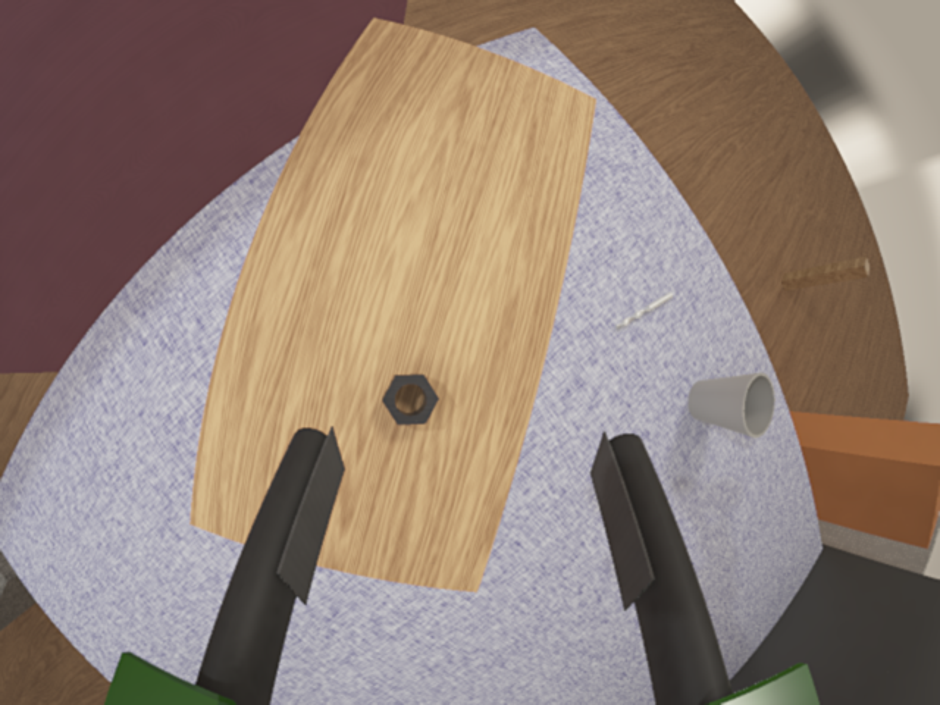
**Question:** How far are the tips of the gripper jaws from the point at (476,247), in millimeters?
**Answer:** 260 mm

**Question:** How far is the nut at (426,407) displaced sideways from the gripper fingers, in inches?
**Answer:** 1.3 in to the left

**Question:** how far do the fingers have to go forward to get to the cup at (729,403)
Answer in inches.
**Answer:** 7.0 in

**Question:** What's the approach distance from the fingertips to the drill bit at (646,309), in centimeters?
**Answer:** 26.9 cm

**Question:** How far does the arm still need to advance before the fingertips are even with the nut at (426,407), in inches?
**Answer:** 6.3 in

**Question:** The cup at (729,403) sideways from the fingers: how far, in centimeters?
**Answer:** 25.6 cm to the right

